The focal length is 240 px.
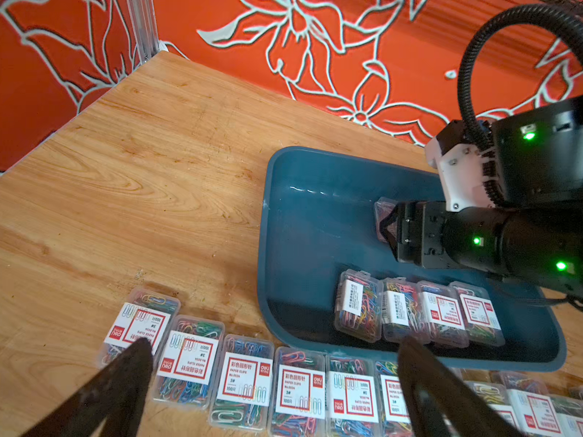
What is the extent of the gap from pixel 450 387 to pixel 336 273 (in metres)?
0.269

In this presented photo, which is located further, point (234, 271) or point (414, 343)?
point (234, 271)

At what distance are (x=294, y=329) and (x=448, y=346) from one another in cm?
19.0

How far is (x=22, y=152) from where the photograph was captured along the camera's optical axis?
34.6cm

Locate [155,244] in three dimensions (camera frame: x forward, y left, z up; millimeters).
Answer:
(298, 173, -30)

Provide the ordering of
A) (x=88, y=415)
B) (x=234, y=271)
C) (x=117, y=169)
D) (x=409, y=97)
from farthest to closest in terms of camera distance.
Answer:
(x=409, y=97) > (x=117, y=169) > (x=234, y=271) > (x=88, y=415)

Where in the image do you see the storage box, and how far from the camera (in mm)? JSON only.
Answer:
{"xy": [303, 235], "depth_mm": 360}

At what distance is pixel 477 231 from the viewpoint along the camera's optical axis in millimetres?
230

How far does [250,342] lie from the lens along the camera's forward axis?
0.829 feet

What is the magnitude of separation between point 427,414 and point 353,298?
0.720 ft

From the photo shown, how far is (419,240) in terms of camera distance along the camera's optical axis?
271mm

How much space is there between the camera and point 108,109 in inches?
15.30

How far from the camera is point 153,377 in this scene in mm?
218

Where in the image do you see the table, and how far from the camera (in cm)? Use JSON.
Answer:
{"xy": [110, 189], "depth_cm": 31.8}

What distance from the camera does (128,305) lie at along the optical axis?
0.773 feet

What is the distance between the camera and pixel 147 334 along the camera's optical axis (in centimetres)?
22.7

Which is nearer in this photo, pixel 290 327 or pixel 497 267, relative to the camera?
pixel 497 267

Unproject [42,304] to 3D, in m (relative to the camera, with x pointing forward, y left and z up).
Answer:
(0.235, 0.256, -0.083)

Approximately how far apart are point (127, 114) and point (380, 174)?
430 millimetres
